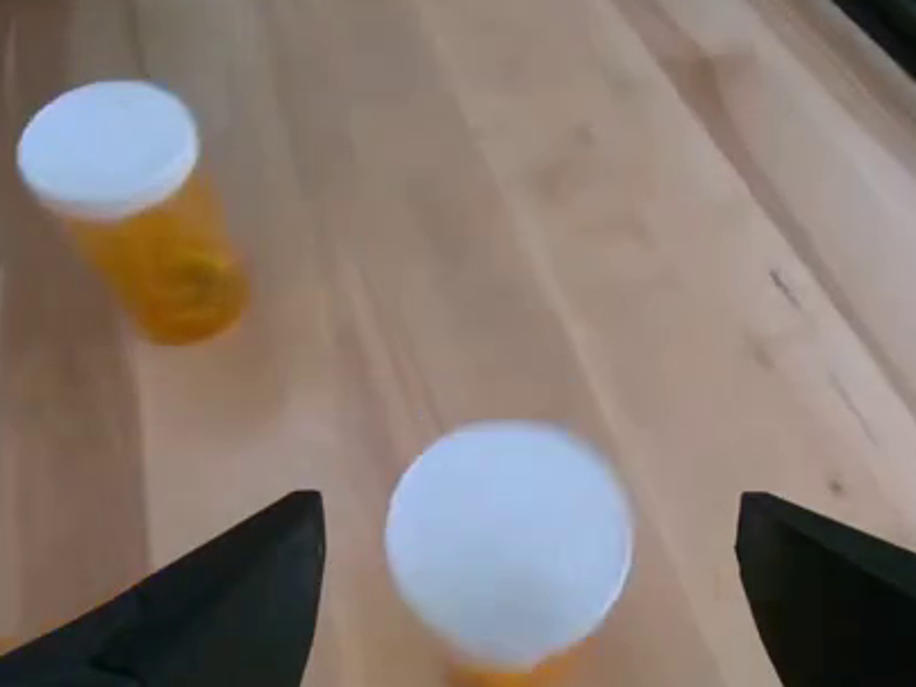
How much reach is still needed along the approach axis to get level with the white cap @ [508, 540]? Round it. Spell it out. Two centimetres.
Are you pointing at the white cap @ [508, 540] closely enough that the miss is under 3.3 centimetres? Yes.
